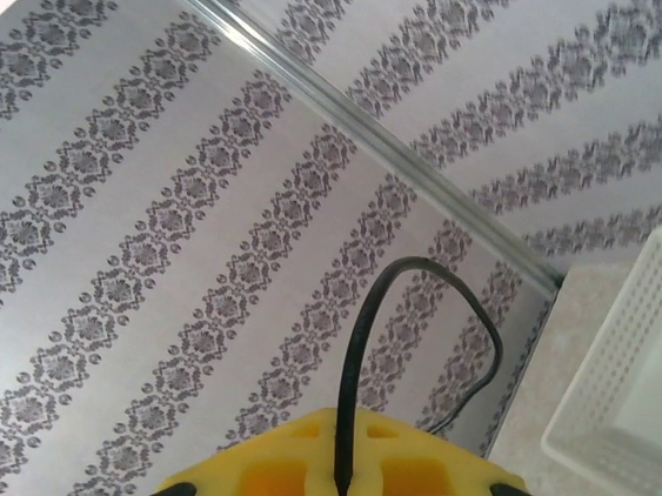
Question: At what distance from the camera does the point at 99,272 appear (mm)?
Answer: 626

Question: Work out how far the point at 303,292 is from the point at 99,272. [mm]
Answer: 289

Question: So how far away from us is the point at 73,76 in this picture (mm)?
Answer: 642

